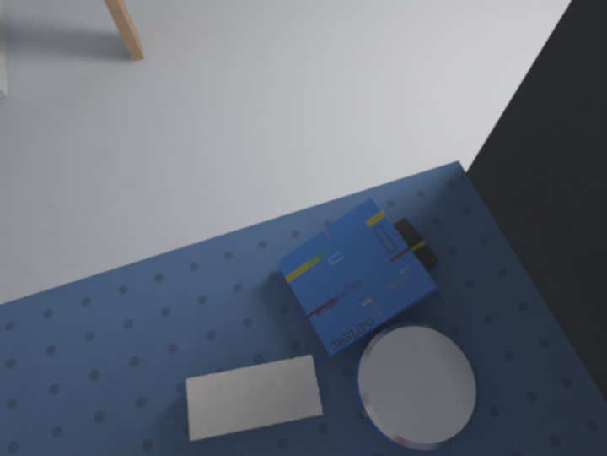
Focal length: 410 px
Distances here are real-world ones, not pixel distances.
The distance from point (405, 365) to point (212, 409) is 5.6 in.
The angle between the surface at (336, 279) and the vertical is 71 deg.
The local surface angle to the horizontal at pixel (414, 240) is 0 deg.
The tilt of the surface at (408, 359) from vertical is 90 deg.
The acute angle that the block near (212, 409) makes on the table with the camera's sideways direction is 10 deg.
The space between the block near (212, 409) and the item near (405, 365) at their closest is 1.1 in.
